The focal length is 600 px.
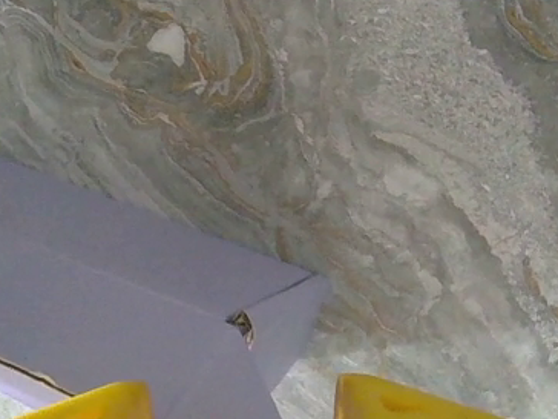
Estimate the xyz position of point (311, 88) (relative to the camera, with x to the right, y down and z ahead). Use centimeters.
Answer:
(1.5, -5.6, 27.4)

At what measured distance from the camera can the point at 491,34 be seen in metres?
0.260

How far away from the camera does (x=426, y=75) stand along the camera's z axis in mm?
264

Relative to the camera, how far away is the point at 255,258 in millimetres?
256

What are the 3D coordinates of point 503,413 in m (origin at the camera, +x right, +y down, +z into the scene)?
(0.091, 0.083, 0.255)

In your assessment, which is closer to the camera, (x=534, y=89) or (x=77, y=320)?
(x=77, y=320)

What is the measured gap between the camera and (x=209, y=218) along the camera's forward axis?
0.282 m

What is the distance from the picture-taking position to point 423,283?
262 millimetres

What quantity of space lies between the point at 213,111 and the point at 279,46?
0.142ft

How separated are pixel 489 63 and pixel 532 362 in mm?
125

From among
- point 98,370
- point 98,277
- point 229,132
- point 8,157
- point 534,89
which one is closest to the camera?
point 98,370

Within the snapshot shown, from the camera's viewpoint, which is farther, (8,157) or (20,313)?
(8,157)

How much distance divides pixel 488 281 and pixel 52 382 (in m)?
0.197

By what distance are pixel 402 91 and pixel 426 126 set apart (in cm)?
1.9

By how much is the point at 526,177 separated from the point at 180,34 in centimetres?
17.0

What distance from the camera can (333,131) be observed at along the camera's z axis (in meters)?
0.272

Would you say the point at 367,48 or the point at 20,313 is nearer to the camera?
the point at 20,313

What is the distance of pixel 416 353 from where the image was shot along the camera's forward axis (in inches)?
10.32

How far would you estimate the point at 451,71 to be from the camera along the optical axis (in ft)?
0.861

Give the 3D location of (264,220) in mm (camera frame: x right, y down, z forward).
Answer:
(-7, 5, 277)

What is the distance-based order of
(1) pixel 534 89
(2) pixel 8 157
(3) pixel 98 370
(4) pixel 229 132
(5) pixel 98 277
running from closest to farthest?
(3) pixel 98 370 → (5) pixel 98 277 → (1) pixel 534 89 → (4) pixel 229 132 → (2) pixel 8 157

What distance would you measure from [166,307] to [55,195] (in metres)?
0.133

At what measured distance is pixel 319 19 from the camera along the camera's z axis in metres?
0.274
